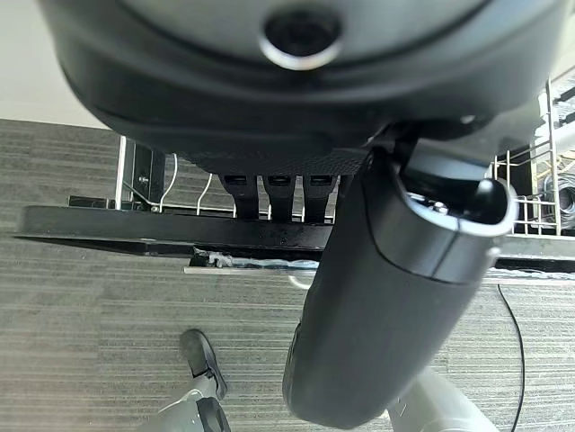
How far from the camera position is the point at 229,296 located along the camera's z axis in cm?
70.5

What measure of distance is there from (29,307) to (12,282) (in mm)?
71

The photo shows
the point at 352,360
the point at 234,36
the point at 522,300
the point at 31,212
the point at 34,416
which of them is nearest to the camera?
the point at 234,36

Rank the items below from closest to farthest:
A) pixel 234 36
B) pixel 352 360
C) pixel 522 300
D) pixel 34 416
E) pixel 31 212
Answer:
pixel 234 36 < pixel 352 360 < pixel 31 212 < pixel 34 416 < pixel 522 300

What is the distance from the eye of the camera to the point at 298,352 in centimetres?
8.1

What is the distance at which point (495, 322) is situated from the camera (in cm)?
81.5

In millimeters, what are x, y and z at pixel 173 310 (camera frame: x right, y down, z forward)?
(-316, 209, 682)

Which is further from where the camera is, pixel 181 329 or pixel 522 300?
pixel 522 300

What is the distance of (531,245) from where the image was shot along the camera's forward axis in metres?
0.193

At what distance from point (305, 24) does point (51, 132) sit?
90.0 centimetres

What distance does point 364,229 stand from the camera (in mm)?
59

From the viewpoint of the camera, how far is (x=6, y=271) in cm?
62.9

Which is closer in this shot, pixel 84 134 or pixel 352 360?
pixel 352 360

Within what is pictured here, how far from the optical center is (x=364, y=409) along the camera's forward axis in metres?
0.079

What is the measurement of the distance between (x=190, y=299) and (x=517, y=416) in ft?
3.295

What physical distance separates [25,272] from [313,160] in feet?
2.830

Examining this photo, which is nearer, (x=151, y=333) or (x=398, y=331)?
(x=398, y=331)

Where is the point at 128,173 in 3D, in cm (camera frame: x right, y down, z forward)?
(-14.2, -4.4, 22.5)

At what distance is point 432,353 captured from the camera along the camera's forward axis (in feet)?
0.219

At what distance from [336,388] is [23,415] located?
36.59 inches

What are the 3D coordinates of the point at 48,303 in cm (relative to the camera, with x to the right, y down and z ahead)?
(-59.3, 18.3, 63.9)

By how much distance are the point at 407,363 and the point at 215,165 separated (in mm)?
76

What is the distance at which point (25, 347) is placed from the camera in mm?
623
